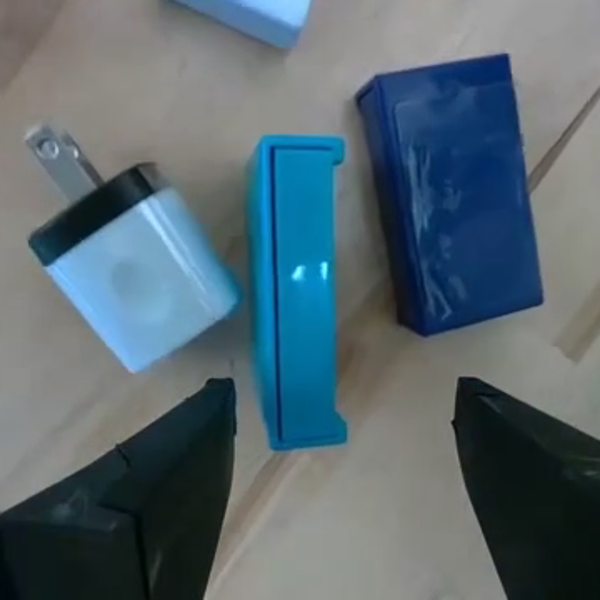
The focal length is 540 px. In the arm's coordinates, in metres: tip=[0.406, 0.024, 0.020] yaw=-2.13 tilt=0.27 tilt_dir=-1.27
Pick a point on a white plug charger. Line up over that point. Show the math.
White plug charger: pixel (132, 274)
Going straight down, the gripper lands at: (349, 399)
Error right in the image ≈ -0.042 m
Error up in the image ≈ 0.026 m
Image right, in the arm's axes = (cos(yaw), sin(yaw)) = (cos(-2.13), sin(-2.13)) = (-0.531, -0.848)
Image up, in the arm's axes = (-sin(yaw), cos(yaw)) = (0.848, -0.531)
Move = error right × image right + error up × image up = -0.042 × (-0.531, -0.848) + 0.026 × (0.848, -0.531) = (0.044, 0.022) m
Goal = tip + move = (0.406, 0.024) + (0.044, 0.022) = (0.450, 0.046) m
Length of the move = √(0.044² + 0.022²) = 0.049 m
Lined up to begin with (within 0.02 m)? 0.049 ≥ 0.02, so no
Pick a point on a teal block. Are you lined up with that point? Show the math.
Teal block: pixel (299, 340)
Going straight down, the gripper lands at: (349, 399)
Error right in the image ≈ -0.011 m
Error up in the image ≈ 0.012 m
Image right, in the arm's axes = (cos(yaw), sin(yaw)) = (cos(-2.13), sin(-2.13)) = (-0.531, -0.848)
Image up, in the arm's axes = (-sin(yaw), cos(yaw)) = (0.848, -0.531)
Move = error right × image right + error up × image up = -0.011 × (-0.531, -0.848) + 0.012 × (0.848, -0.531) = (0.016, 0.003) m
Goal = tip + move = (0.406, 0.024) + (0.016, 0.003) = (0.422, 0.027) m
Length of the move = √(0.016² + 0.003²) = 0.016 m
Lined up (within 0.02 m)? 0.016 < 0.02, so yes
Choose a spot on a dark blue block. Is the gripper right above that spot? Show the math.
Dark blue block: pixel (449, 190)
Going straight down, the gripper lands at: (349, 399)
Error right in the image ≈ 0.027 m
Error up in the image ≈ 0.042 m
Image right, in the arm's axes = (cos(yaw), sin(yaw)) = (cos(-2.13), sin(-2.13)) = (-0.531, -0.848)
Image up, in the arm's axes = (-sin(yaw), cos(yaw)) = (0.848, -0.531)
Move = error right × image right + error up × image up = 0.027 × (-0.531, -0.848) + 0.042 × (0.848, -0.531) = (0.021, -0.045) m
Goal = tip + move = (0.406, 0.024) + (0.021, -0.045) = (0.427, -0.021) m
Length of the move = √(0.021² + (-0.045)²) = 0.050 m
Lined up (within 0.02 m)? 0.050 ≥ 0.02, so no
